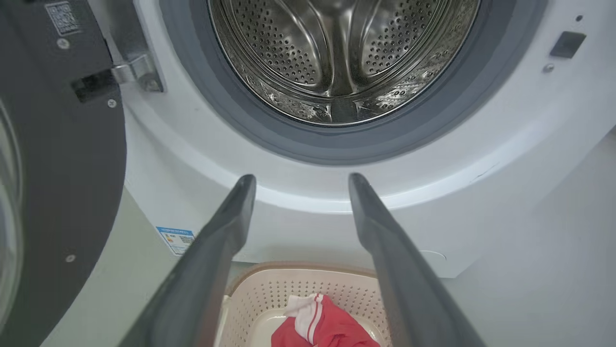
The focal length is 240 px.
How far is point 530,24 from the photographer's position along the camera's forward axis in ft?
0.650

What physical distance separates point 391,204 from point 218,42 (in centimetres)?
32.2

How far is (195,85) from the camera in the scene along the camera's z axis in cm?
26.8

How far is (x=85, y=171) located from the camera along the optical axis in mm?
214

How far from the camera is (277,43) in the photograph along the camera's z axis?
0.602m

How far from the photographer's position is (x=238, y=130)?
0.992ft

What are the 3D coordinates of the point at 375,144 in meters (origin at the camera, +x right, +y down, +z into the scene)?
(0.089, -0.029, 0.306)

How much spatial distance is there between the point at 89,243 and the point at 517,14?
45.5 centimetres

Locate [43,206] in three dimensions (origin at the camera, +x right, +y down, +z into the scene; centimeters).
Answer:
(-22.0, 3.2, 19.0)

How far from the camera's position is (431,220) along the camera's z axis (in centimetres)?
36.6

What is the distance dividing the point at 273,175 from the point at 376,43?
452mm

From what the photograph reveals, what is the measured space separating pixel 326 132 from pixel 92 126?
27.5 centimetres

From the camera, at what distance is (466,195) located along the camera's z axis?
0.322 metres

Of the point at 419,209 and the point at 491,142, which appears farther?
the point at 419,209

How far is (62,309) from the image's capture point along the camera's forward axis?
0.743ft

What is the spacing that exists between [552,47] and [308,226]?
36.6cm

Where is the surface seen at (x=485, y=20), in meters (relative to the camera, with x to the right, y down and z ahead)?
(0.186, -0.153, 0.238)

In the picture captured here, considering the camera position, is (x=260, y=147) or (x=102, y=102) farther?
(x=260, y=147)

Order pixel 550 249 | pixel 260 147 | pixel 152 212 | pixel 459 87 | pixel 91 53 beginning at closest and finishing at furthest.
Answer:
pixel 91 53
pixel 459 87
pixel 260 147
pixel 152 212
pixel 550 249

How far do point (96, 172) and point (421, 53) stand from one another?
25.75 inches

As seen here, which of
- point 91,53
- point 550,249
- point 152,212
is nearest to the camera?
point 91,53

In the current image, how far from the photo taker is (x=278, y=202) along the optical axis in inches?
14.61

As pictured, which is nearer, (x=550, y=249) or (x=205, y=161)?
(x=205, y=161)
